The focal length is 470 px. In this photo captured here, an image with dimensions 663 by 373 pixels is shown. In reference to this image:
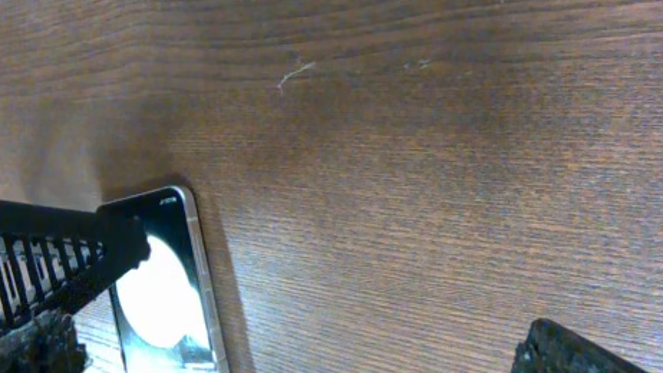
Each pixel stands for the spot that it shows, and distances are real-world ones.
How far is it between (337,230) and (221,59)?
9.1 centimetres

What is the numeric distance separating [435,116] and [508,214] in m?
0.040

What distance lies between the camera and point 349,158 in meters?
0.179

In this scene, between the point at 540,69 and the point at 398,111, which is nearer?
the point at 540,69

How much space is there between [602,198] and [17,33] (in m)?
0.322

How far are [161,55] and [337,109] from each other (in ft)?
0.328

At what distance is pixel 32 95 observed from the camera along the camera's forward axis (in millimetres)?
275

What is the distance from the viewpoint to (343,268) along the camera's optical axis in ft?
0.608

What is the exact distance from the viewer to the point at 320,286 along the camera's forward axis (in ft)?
0.628

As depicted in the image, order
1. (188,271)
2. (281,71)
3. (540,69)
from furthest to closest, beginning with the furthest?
(188,271)
(281,71)
(540,69)

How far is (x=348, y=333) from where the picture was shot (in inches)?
7.38

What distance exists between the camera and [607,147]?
13.9 cm

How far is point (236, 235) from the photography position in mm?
209

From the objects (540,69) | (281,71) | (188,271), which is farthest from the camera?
(188,271)

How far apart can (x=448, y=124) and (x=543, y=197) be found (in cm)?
3.8

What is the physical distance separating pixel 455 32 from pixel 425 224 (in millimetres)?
66

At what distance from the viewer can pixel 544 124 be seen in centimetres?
14.6

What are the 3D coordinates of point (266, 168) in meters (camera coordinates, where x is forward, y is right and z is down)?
(0.197, -0.028, -0.008)

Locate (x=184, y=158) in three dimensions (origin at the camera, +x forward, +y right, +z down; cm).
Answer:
(21.9, -7.0, -1.3)

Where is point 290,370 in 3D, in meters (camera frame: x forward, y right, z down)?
(0.204, -0.018, 0.080)

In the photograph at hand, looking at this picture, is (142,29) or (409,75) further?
(142,29)

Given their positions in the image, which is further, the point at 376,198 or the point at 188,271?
the point at 188,271

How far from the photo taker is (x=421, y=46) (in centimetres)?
16.1
